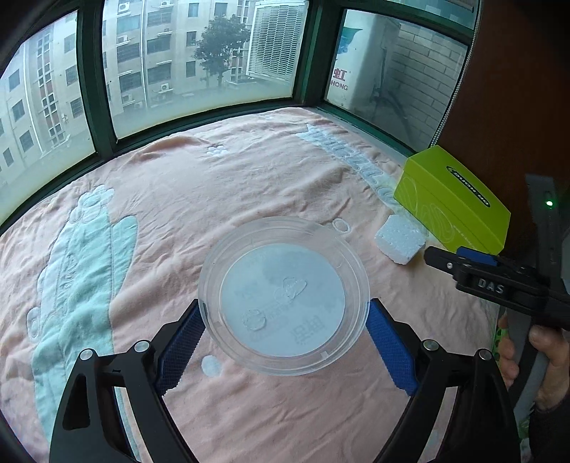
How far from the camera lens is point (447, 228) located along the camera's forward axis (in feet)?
0.910

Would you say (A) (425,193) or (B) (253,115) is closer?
(A) (425,193)

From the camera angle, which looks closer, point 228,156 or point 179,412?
point 179,412

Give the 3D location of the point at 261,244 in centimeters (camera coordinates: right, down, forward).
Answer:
(-1.4, 0.1, 13.5)

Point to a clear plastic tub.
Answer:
(283, 296)

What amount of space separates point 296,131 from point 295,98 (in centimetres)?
26.3

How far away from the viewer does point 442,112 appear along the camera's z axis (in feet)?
2.318

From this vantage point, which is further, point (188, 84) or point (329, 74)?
point (329, 74)

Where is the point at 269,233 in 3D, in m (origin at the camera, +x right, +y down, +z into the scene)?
(-0.009, -0.006, 0.138)

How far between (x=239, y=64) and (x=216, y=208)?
45.6 centimetres

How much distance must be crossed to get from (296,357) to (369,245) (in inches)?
8.20

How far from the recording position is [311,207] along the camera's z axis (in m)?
0.306

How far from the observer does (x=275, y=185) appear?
327mm

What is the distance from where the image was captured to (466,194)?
24.6cm

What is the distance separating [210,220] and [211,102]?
1.354ft

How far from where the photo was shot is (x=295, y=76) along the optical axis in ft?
1.851

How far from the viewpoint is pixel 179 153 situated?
1.195 ft

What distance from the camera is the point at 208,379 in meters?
0.158

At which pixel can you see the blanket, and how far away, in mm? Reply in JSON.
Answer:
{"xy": [178, 199], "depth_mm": 287}
